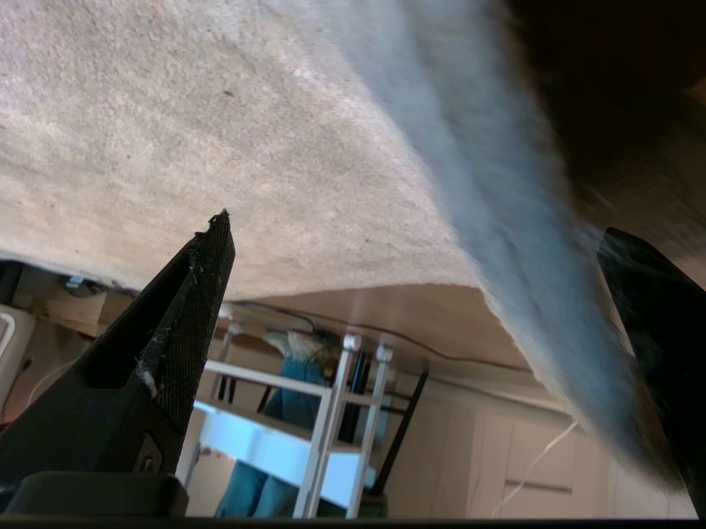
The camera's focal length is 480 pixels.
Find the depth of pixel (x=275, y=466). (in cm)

141.7cm, roughly.

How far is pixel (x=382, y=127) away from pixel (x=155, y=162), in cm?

About 20.0cm apart.

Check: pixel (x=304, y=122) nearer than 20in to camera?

yes

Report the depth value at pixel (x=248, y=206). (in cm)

Approximately 41.1cm.

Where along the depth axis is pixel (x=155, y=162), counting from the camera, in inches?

Approximately 14.2in.

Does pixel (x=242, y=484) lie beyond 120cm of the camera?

yes

